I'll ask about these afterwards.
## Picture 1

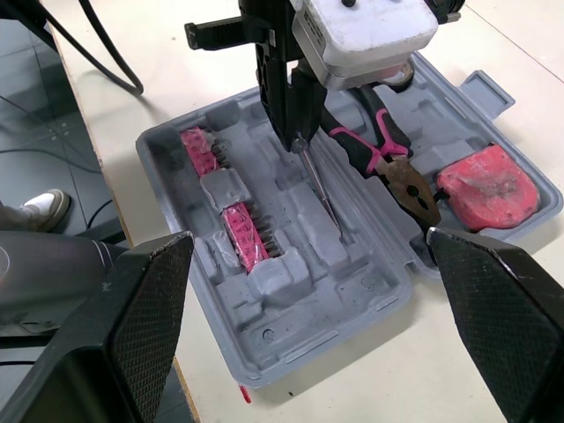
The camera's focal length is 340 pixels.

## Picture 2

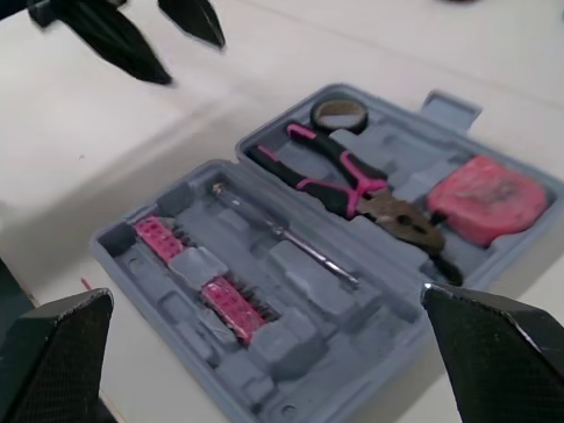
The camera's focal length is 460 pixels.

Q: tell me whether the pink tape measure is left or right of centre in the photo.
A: right
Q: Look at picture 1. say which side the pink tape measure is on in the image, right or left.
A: right
